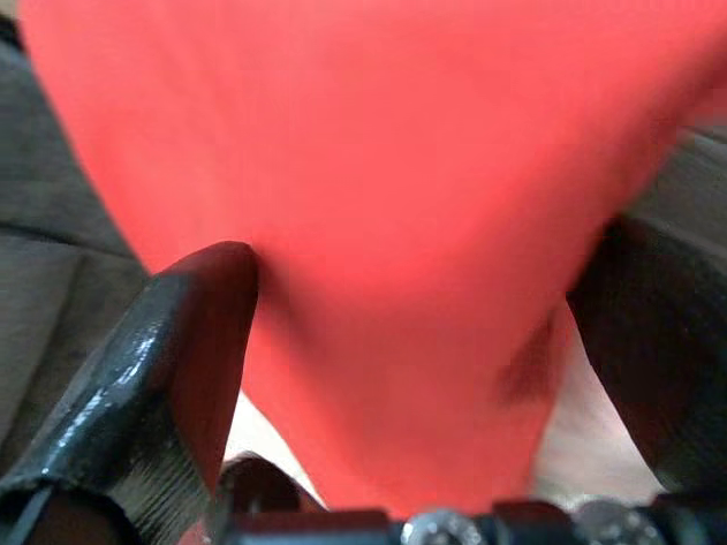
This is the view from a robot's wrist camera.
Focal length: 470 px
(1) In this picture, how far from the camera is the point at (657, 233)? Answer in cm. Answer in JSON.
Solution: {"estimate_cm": 7.0}
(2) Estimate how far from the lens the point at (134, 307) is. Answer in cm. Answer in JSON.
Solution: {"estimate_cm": 6.8}
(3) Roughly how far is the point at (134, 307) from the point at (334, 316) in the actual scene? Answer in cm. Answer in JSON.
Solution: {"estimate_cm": 3.6}
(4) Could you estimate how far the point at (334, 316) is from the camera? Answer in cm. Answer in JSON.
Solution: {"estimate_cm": 9.0}
